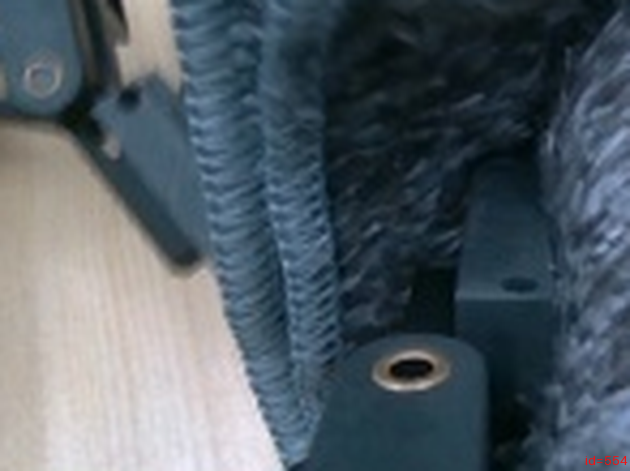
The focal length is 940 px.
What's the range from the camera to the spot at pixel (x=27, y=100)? 12.4 centimeters
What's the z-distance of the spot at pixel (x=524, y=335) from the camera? 7.4 centimeters
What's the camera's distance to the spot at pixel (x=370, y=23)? 7.8 centimeters
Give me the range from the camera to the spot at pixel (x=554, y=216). 8.4 centimeters
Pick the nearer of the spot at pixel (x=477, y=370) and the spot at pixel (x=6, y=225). The spot at pixel (x=477, y=370)
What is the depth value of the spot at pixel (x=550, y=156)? 8.7 centimeters
